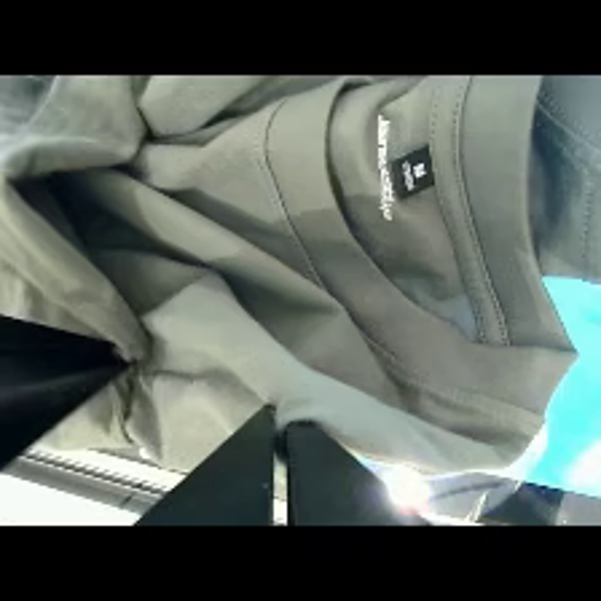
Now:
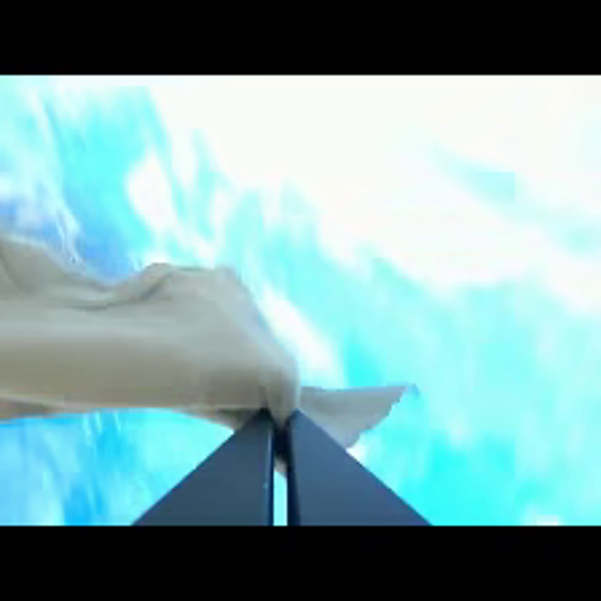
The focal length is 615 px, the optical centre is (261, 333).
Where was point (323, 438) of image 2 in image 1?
on the gripper
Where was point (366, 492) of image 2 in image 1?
on the gripper
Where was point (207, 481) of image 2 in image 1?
on the gripper
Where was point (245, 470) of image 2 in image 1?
on the gripper
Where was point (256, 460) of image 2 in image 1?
on the gripper
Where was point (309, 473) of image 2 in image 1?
on the gripper
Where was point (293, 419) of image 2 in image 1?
on the gripper
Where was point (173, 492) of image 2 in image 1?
on the gripper
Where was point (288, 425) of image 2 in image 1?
on the gripper
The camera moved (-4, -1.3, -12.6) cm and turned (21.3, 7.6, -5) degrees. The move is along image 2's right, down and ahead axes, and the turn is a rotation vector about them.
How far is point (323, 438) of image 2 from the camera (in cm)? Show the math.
In image 1: it moves with the camera, so can't triangulate
Estimated depth ≈ 13.3 cm
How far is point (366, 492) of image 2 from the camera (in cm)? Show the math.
In image 1: it moves with the camera, so can't triangulate
Estimated depth ≈ 10.7 cm
